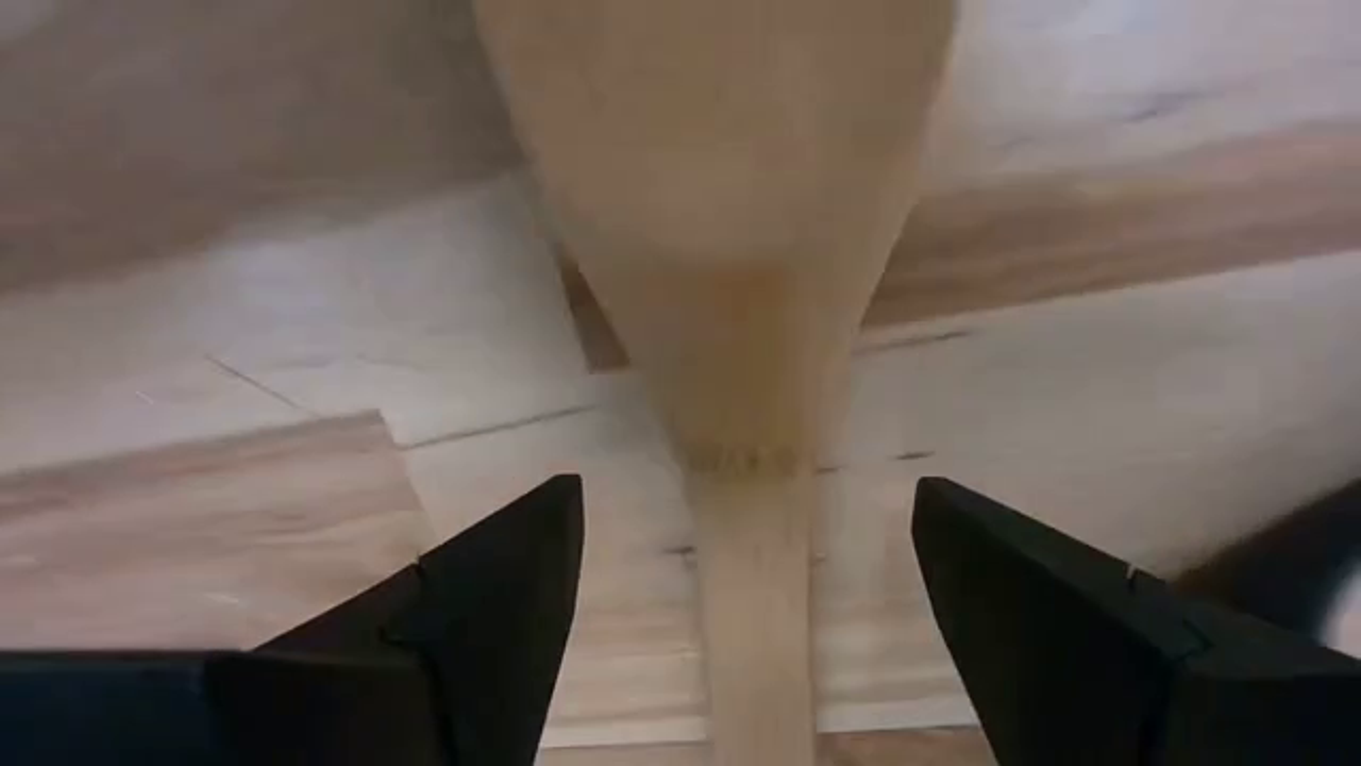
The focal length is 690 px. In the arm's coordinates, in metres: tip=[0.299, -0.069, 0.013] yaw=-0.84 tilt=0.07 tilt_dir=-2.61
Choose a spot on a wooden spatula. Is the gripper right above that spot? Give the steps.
Wooden spatula: pixel (719, 115)
Where the gripper would land: (746, 489)
Offset right in the picture ≈ -0.006 m
Offset up in the picture ≈ 0.058 m
Picture right, in the arm's axes = (cos(yaw), sin(yaw)) = (cos(-0.84), sin(-0.84)) = (0.667, -0.745)
Picture up, in the arm's axes = (-sin(yaw), cos(yaw)) = (0.745, 0.667)
Move = offset right * picture right + offset up * picture up = -0.006 * (0.667, -0.745) + 0.058 * (0.745, 0.667) = (0.039, 0.043) m
Goal = tip + move = (0.299, -0.069) + (0.039, 0.043) = (0.338, -0.026) m
Distance to move = sqrt(0.039^2 + 0.043^2) = 0.058 m
Lined up (within 0.02 m)? 0.058 >= 0.02, so no
